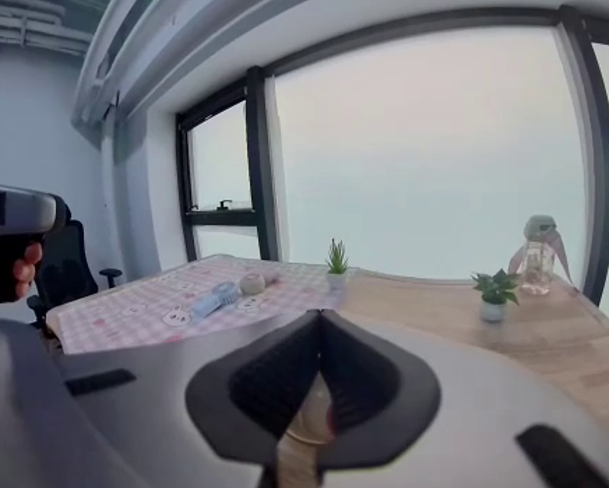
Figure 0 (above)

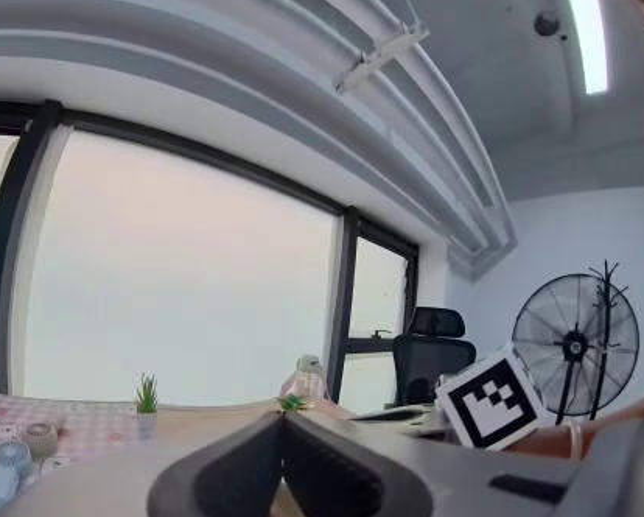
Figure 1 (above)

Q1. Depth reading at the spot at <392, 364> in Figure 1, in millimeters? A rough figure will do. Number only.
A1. 1878

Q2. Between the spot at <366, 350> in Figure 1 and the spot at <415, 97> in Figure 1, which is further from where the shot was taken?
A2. spot at <366, 350> in Figure 1

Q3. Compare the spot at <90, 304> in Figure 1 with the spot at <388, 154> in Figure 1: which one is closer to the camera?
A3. spot at <90, 304> in Figure 1

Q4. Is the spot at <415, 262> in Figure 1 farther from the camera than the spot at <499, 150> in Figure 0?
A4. Yes

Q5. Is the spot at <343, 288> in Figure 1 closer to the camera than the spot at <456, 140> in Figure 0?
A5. No

